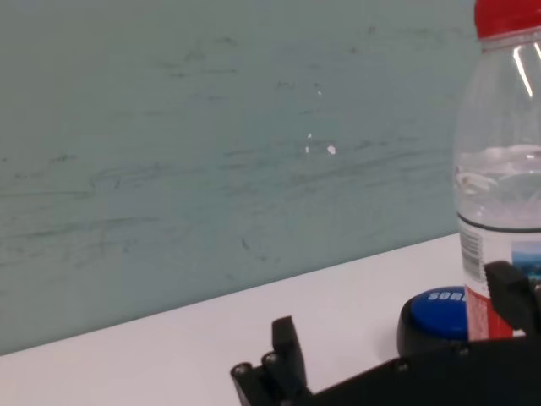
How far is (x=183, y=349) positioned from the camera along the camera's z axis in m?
0.422

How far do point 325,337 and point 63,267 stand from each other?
0.798 ft

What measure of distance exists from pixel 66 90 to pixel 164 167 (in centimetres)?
10.3

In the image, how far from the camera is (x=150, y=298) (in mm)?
494

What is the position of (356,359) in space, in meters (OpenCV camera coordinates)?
(0.058, 0.107, 0.371)

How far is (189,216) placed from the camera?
0.487 m

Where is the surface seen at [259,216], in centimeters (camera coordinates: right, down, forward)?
(-1.8, 0.4, 50.9)

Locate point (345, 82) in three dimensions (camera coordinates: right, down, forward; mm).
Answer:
(68, -129, 506)

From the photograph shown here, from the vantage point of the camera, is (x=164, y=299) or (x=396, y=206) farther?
(x=396, y=206)

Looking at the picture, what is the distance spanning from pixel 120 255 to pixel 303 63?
25.1cm

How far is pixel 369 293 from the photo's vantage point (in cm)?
47.0

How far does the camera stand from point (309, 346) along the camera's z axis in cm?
39.8

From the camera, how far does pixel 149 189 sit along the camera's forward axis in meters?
0.470

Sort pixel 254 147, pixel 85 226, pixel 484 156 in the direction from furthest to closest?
pixel 254 147 > pixel 85 226 > pixel 484 156

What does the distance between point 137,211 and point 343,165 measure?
0.693ft

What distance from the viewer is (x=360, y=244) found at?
0.554 m

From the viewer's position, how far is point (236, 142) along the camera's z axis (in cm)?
48.6

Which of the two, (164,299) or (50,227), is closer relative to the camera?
(50,227)

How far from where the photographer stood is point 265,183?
50.4cm

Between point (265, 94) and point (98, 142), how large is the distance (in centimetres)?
15.8

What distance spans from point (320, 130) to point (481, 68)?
0.284 meters

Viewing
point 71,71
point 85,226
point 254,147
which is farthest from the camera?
point 254,147

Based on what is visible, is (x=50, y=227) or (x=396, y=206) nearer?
(x=50, y=227)
